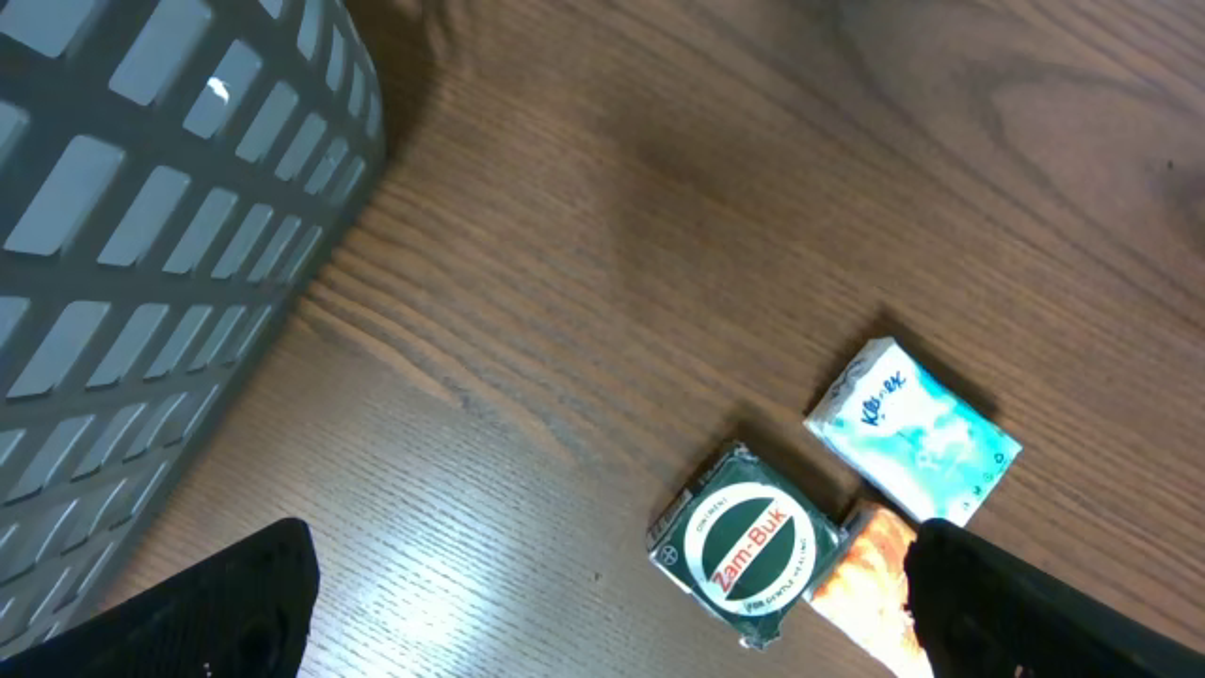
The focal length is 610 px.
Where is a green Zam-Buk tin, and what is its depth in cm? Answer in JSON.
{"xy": [742, 539], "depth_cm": 26.1}
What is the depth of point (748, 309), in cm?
28.9
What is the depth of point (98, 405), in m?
0.177
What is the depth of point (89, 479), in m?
0.196
